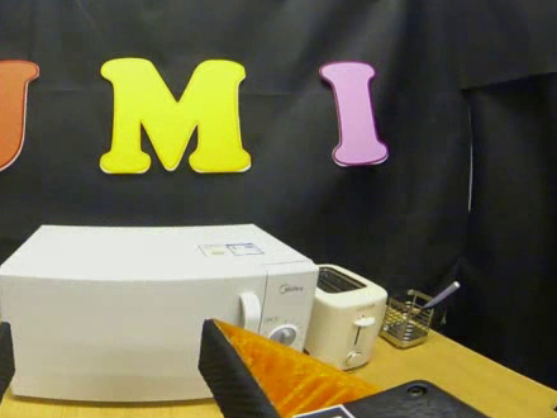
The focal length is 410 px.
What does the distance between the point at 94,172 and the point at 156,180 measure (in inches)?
5.52

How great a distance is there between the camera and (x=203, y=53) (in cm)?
87.1

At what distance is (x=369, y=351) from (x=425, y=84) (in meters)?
0.81

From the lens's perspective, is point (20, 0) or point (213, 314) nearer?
point (213, 314)

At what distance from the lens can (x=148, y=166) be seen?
85.5cm

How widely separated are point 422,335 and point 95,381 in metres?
0.58

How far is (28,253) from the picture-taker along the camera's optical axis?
1.496 feet

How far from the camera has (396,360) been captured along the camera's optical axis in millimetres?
684

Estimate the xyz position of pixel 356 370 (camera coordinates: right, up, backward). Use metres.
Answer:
(0.159, -0.312, -0.652)

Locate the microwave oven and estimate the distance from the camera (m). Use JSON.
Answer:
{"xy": [136, 314], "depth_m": 0.438}

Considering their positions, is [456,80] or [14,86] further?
[456,80]

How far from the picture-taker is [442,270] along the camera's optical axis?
1154mm

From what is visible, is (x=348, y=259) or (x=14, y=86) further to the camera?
(x=348, y=259)

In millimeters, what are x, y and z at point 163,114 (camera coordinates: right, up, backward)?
(-250, 239, -851)

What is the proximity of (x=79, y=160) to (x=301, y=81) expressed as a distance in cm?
57.6

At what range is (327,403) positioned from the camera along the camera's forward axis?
0.10 meters

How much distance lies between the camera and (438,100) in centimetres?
108.0

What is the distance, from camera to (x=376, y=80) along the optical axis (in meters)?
1.02
